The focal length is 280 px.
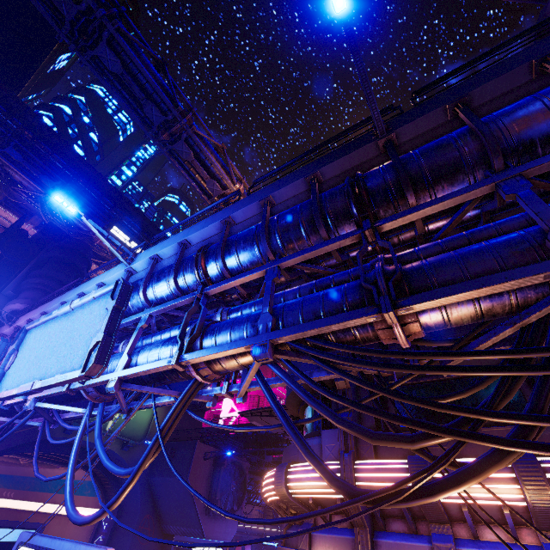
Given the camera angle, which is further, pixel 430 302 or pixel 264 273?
pixel 264 273

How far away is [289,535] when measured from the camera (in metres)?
4.03

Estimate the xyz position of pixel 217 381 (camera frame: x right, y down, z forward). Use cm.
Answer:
(-172, 321, 826)

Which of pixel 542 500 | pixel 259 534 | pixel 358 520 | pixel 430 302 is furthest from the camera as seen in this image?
pixel 259 534

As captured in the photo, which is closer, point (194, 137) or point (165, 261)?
point (165, 261)

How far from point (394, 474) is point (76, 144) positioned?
93853 mm

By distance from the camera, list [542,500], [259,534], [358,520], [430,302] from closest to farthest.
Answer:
[430,302], [542,500], [358,520], [259,534]

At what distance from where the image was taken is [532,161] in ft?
15.9

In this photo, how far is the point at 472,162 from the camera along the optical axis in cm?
538

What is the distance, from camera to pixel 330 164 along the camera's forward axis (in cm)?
723

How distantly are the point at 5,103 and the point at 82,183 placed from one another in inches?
478

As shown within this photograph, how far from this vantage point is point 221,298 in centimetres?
906

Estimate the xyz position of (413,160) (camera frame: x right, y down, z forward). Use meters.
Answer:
(2.99, -2.47, 5.93)

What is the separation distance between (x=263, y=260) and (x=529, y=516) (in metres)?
7.46

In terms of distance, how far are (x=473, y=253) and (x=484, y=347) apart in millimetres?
1602

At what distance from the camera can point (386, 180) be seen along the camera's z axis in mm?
6117

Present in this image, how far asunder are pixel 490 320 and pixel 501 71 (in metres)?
5.14

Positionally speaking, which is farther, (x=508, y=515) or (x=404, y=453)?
(x=404, y=453)

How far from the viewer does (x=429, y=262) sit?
198 inches

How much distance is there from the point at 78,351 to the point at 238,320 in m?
5.36

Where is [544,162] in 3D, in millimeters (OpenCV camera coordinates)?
(4604, -1916, 4699)

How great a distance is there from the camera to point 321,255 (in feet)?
23.8

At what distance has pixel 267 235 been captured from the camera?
23.9ft
